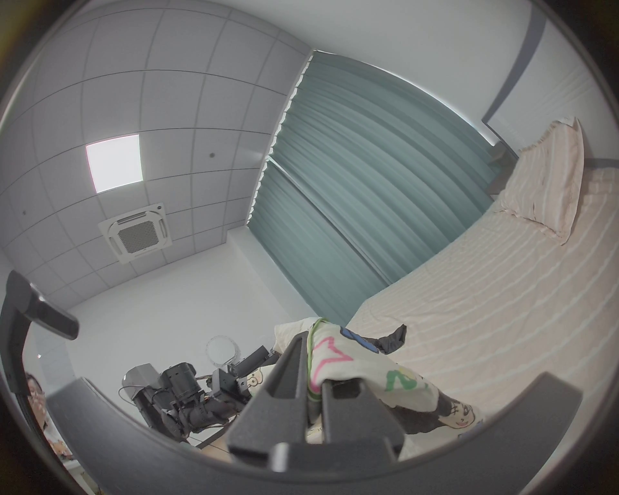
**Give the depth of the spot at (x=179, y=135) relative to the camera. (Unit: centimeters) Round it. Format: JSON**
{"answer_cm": 131}

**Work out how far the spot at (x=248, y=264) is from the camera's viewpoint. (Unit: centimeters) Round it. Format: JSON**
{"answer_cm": 308}

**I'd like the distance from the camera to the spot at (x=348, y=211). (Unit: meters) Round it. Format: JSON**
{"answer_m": 1.93}

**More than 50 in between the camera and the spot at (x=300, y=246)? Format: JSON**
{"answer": true}

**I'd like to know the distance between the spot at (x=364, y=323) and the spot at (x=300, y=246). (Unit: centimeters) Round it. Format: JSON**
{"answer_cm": 166}

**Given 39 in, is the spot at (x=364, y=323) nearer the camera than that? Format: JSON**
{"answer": false}

